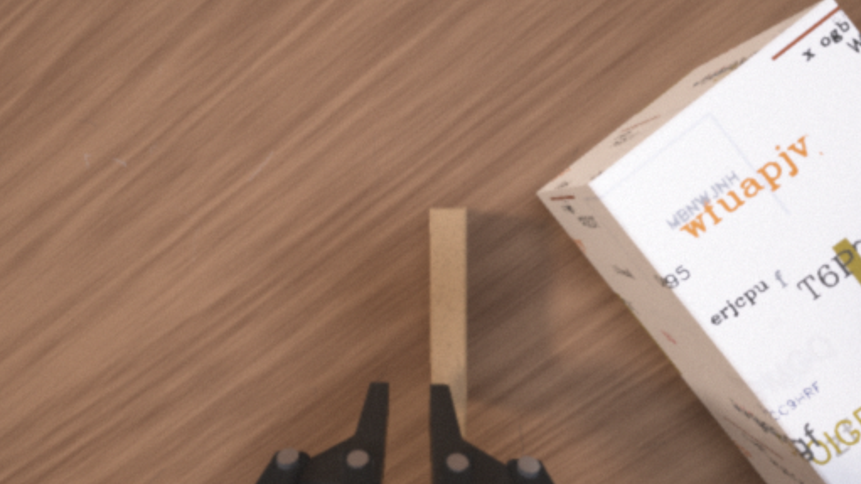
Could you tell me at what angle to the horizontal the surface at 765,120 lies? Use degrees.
0
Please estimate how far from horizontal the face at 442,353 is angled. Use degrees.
1
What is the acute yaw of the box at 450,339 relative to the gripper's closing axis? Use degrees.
88
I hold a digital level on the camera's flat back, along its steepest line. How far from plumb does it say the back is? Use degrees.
86
